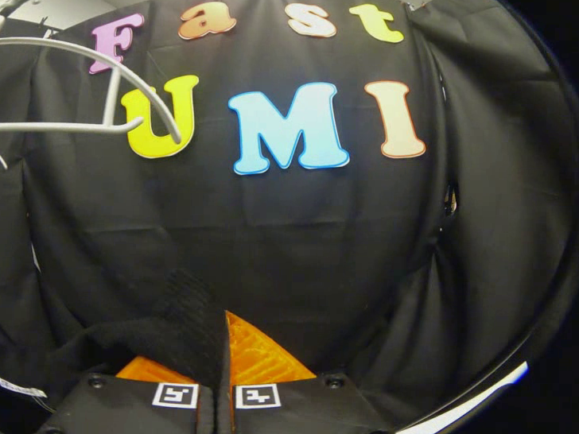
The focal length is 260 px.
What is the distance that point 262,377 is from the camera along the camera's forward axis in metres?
0.085

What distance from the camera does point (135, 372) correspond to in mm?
71

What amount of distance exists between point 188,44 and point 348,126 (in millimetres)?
628

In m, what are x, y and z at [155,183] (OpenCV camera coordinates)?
(-0.389, -0.113, 0.668)

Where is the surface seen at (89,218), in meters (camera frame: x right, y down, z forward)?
(-0.637, 0.016, 0.640)

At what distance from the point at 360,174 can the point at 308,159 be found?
0.518 ft

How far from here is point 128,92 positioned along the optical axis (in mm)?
639

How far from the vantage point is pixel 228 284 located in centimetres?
70.4

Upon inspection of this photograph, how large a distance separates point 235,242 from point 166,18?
1.004m

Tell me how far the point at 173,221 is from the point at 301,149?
434 mm

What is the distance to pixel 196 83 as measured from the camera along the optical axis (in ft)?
2.162

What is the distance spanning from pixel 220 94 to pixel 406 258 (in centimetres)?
81.8

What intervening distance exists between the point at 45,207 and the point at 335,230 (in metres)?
0.992

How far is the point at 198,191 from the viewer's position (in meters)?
0.680

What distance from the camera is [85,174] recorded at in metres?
0.628

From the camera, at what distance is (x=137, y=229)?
66.7 centimetres

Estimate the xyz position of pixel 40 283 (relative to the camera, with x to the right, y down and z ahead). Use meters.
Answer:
(-0.901, 0.317, 0.582)

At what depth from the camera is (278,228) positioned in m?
0.700
